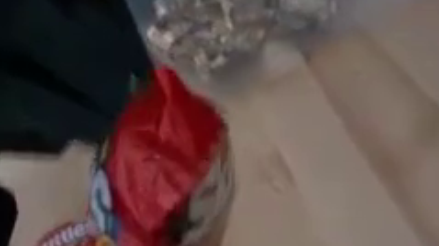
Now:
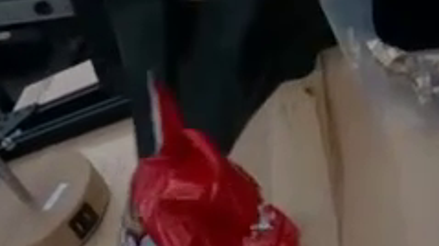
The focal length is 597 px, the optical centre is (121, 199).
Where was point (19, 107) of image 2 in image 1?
out of view
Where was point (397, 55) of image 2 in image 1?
[174, 39]
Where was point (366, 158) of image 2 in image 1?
hidden
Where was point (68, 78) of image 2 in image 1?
out of view
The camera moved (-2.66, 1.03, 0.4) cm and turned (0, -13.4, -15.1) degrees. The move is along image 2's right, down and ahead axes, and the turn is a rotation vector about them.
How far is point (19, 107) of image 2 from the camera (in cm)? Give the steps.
Same point in image 1: out of view, so can't triangulate
Estimated depth ≈ 80.1 cm
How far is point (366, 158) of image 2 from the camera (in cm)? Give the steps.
Same point in image 1: hidden, so can't triangulate
Estimated depth ≈ 43.3 cm
